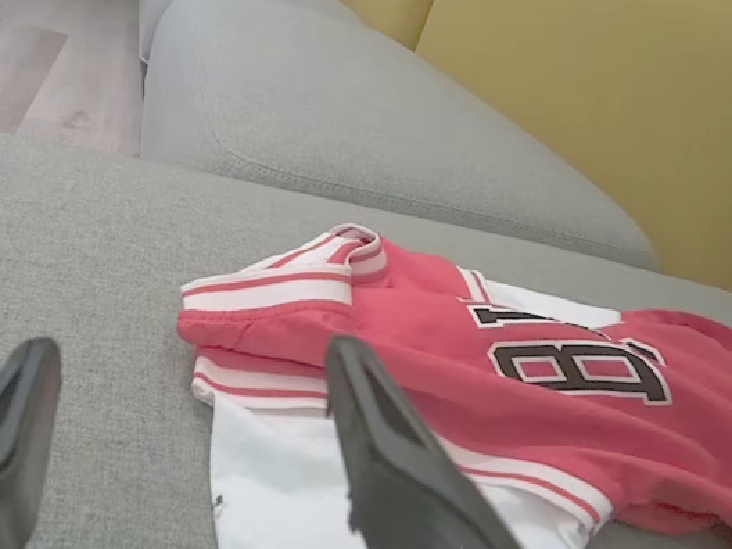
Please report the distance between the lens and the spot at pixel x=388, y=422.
about 9.0 cm
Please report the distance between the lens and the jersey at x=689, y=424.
about 30.8 cm
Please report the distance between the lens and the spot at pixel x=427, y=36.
about 170.4 cm
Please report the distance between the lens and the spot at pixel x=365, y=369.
about 9.8 cm
